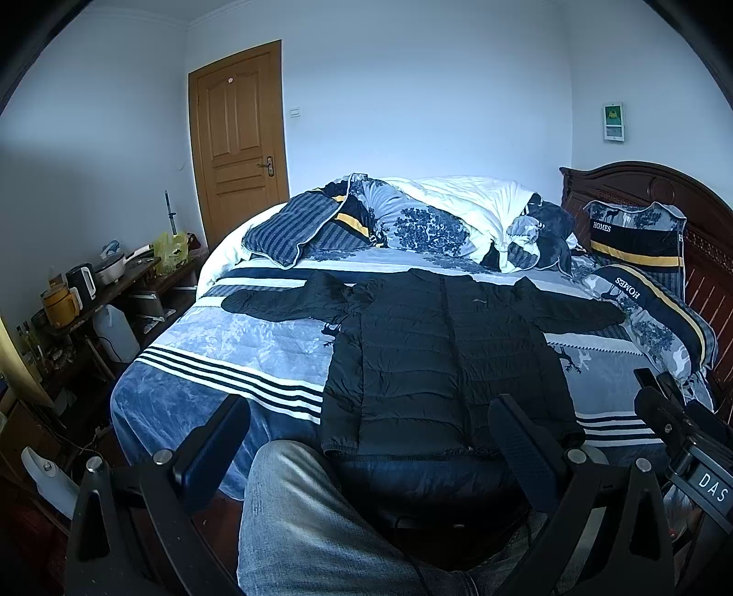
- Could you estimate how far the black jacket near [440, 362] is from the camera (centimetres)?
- Roughly 54.1 cm.
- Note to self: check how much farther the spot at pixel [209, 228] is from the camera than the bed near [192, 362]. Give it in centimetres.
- Roughly 178.1 cm.
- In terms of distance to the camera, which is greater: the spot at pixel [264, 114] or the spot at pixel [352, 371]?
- The spot at pixel [264, 114].
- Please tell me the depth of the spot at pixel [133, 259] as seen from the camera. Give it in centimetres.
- Roughly 122.2 cm.
